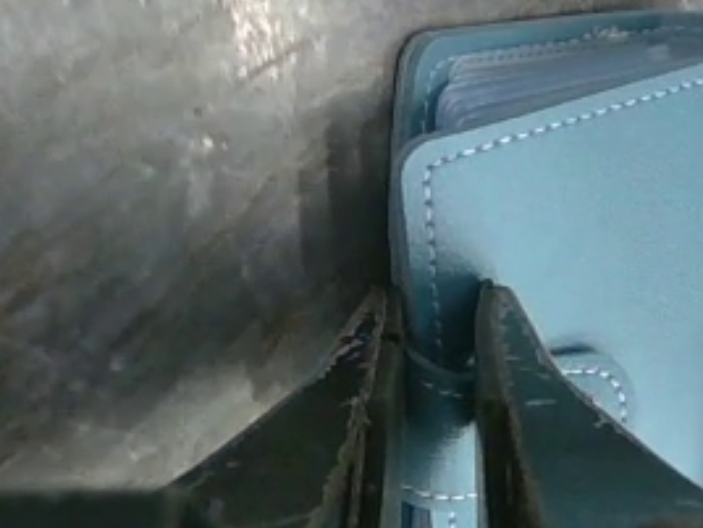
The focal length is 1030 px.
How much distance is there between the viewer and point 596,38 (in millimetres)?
166

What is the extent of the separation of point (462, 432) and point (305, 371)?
2.4 cm

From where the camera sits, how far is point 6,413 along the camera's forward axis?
119 mm

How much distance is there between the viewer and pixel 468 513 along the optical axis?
0.520ft

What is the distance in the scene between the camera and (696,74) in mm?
156

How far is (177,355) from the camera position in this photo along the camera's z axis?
133mm

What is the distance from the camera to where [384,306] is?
138 millimetres

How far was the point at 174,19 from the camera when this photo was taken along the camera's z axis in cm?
11.4

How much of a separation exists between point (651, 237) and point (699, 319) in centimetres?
2.5

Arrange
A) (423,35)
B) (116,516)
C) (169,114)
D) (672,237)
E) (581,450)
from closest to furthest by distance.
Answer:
(116,516) < (581,450) < (169,114) < (423,35) < (672,237)

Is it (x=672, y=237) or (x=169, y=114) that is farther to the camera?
(x=672, y=237)

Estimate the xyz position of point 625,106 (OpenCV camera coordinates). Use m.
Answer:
(0.041, -0.023, 0.149)

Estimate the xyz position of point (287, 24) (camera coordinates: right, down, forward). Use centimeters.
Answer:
(-0.8, -2.9, 12.5)

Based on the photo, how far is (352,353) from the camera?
0.119 meters

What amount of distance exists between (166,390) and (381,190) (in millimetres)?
40

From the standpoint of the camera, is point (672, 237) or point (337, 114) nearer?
point (337, 114)

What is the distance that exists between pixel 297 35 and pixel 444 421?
5.8 centimetres

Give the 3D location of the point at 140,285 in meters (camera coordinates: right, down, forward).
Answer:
(-0.025, 0.002, 0.125)

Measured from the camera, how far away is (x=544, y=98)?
0.144m

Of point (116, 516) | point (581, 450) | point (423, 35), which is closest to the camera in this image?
point (116, 516)

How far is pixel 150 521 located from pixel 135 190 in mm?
85

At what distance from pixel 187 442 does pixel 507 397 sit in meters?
0.053

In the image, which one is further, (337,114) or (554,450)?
(337,114)
